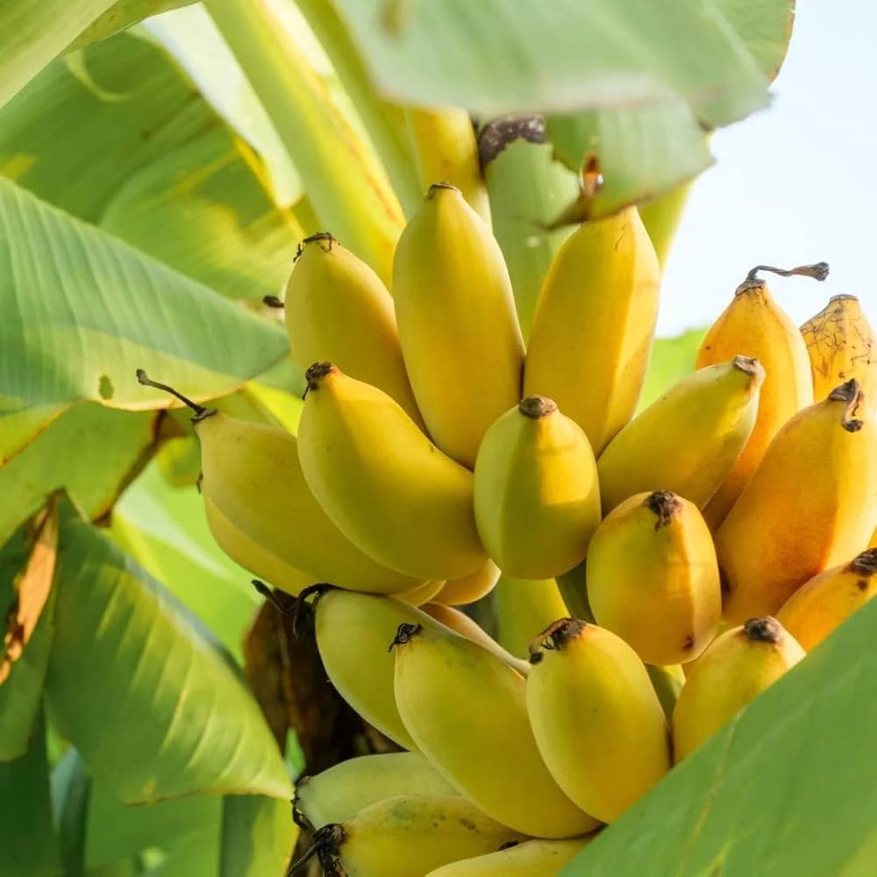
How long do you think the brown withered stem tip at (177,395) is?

2.5 centimeters

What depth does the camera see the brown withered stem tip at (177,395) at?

50.6 centimeters

